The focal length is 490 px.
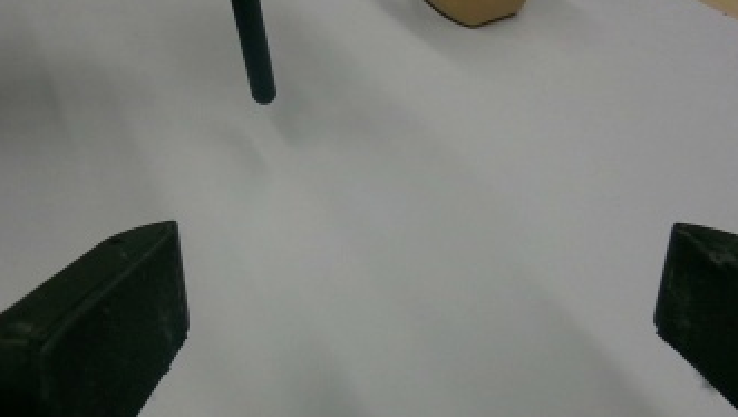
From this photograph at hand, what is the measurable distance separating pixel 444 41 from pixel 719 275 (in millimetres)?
281

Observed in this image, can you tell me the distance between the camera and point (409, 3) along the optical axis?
0.36 meters

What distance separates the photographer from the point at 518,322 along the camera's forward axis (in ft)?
0.63

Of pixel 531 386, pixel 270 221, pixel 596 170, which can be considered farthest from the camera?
pixel 596 170

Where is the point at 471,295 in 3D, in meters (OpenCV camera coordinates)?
(0.042, 0.036, 0.199)

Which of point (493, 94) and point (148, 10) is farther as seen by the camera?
point (148, 10)

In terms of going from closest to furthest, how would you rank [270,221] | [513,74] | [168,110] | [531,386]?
[531,386]
[270,221]
[168,110]
[513,74]

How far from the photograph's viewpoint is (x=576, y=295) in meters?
0.20

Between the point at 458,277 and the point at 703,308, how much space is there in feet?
0.43

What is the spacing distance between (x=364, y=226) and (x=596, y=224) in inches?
4.25

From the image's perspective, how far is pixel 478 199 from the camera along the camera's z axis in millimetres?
233

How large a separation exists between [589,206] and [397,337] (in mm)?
116

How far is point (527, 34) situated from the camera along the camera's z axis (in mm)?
330

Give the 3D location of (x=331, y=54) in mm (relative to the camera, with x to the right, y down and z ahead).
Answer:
(-24, -99, 313)

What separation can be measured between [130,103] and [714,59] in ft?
1.21

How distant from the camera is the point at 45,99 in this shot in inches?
11.15

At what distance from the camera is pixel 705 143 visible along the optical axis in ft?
0.85

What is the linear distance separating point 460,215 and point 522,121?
3.17 inches

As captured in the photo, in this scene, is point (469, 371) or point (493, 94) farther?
point (493, 94)

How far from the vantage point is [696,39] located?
32.9 cm

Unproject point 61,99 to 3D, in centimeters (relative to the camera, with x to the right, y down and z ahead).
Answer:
(-17.8, -6.3, 28.3)

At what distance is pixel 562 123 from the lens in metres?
0.27

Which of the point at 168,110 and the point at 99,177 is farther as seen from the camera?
the point at 168,110
